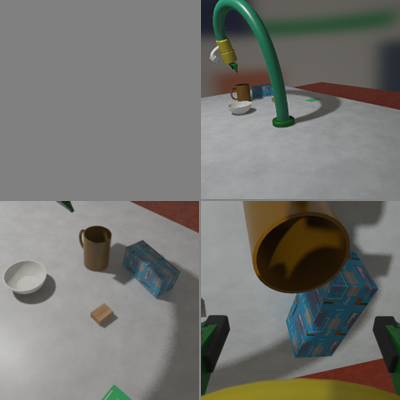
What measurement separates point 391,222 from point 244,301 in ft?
0.791

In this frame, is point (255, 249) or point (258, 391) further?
point (255, 249)

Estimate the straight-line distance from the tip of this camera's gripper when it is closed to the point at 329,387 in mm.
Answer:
73

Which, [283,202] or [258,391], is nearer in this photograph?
[258,391]

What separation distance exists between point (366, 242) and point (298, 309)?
0.458ft

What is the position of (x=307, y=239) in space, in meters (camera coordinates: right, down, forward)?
(0.008, -0.067, 0.271)

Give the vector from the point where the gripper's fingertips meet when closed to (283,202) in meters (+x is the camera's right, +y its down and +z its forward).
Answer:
(-0.013, -0.083, 0.071)

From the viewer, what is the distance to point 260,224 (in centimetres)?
18.5

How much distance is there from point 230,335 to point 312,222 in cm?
25.7

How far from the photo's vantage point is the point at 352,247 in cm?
34.9

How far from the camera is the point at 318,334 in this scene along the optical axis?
0.352 metres

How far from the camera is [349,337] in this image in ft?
1.760

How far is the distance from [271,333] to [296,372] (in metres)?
0.186

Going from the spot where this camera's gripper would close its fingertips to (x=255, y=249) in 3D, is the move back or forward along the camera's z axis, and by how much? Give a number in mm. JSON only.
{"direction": "forward", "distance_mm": 73}

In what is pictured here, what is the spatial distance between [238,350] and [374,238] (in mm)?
315

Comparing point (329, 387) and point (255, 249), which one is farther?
point (255, 249)

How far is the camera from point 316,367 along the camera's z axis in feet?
1.990

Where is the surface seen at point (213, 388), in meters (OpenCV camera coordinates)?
(-0.196, 0.198, 0.560)

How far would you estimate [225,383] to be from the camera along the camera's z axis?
55.8cm

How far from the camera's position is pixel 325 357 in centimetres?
58.0

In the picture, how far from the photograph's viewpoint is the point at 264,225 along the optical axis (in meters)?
0.178

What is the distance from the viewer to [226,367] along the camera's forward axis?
508mm

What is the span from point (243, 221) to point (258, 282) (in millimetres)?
98

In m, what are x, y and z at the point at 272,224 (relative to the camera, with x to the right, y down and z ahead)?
(-0.019, -0.053, 0.172)
